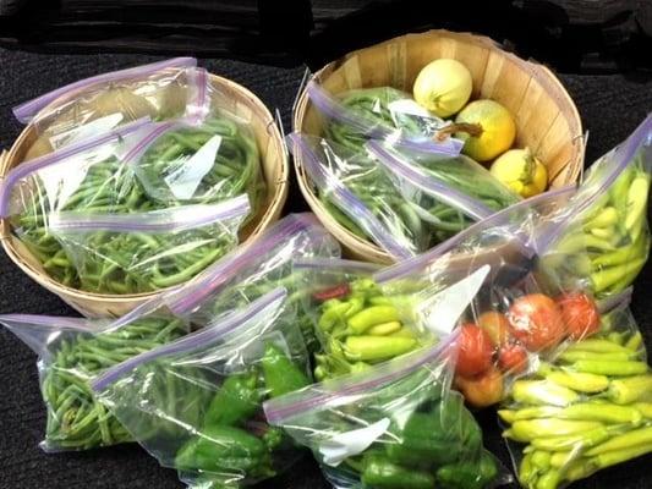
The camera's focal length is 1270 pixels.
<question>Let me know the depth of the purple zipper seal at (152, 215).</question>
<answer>~65.9 in.</answer>
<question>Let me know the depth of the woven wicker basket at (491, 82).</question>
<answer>~72.4 in.</answer>
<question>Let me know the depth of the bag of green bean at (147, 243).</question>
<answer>~65.6 in.</answer>
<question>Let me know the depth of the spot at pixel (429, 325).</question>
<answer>~64.2 in.</answer>
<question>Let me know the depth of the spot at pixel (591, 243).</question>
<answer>~66.1 in.</answer>
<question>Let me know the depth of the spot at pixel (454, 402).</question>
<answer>~62.6 in.</answer>
